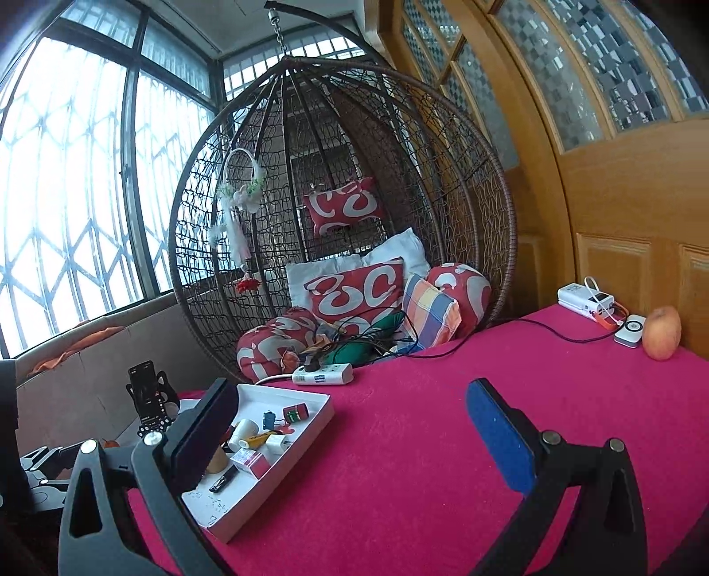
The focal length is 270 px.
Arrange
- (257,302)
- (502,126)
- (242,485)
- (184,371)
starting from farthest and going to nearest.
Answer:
(257,302) → (184,371) → (502,126) → (242,485)

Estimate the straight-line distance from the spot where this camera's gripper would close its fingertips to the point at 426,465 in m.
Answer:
0.25

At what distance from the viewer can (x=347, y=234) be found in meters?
1.21

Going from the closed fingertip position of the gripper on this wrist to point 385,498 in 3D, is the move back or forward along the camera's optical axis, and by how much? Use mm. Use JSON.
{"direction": "forward", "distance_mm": 126}

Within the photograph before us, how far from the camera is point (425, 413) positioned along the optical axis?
388 millimetres

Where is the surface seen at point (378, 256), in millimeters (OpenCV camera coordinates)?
(112, -181, 1128)

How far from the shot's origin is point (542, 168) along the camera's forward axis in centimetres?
50.3

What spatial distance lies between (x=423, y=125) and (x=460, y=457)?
3.015 ft

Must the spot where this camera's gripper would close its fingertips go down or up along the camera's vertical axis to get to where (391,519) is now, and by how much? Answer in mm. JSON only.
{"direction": "down", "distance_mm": 201}

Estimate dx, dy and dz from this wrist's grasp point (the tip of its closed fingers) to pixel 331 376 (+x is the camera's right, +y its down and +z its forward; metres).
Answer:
(-0.041, 0.120, 0.415)

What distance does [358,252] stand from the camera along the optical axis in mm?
1213

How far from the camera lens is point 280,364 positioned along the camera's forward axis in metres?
0.67

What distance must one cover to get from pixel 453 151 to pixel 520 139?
0.25m

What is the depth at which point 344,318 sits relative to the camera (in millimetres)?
982

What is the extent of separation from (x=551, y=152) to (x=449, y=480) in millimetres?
716

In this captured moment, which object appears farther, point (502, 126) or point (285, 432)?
point (502, 126)

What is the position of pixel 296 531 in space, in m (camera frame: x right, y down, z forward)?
(-0.063, 0.268, 0.227)

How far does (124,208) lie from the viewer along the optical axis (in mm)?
749

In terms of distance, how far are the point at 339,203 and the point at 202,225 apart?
54.7 centimetres

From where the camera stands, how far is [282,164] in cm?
103.5

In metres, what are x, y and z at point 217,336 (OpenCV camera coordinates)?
(-0.402, 0.112, 0.751)

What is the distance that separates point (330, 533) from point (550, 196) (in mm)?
793

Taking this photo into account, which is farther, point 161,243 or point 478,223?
point 161,243

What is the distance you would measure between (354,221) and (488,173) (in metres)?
0.61

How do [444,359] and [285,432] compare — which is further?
[444,359]

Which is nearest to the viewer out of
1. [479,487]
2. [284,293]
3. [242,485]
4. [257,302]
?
[479,487]

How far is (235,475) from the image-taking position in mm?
331
